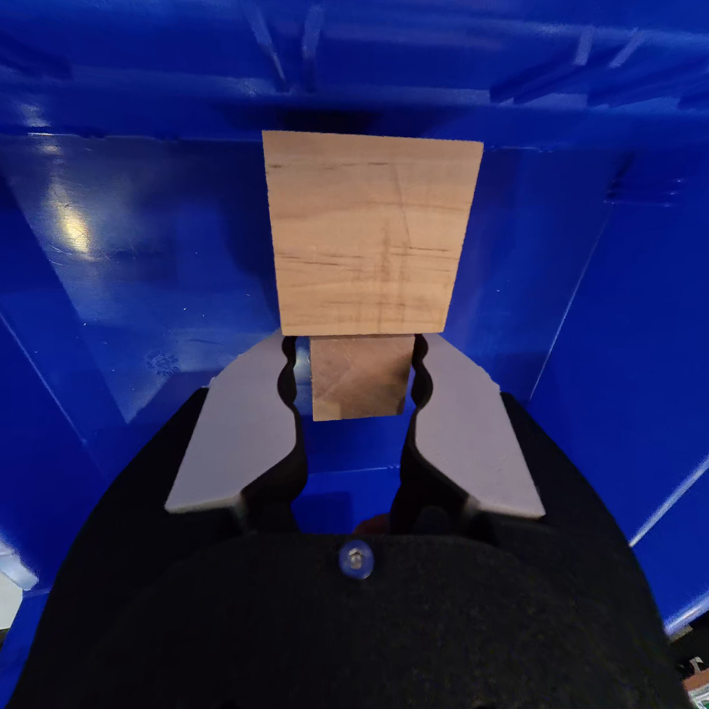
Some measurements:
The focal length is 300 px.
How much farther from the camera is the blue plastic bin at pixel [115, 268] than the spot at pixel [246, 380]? 1.1 in
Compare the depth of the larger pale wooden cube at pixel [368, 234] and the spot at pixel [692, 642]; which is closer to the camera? the larger pale wooden cube at pixel [368, 234]
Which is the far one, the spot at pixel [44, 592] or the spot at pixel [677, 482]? the spot at pixel [44, 592]
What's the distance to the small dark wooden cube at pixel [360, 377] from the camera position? 4.5 in
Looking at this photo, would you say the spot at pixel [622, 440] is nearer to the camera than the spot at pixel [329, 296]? no
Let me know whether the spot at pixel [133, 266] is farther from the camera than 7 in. no
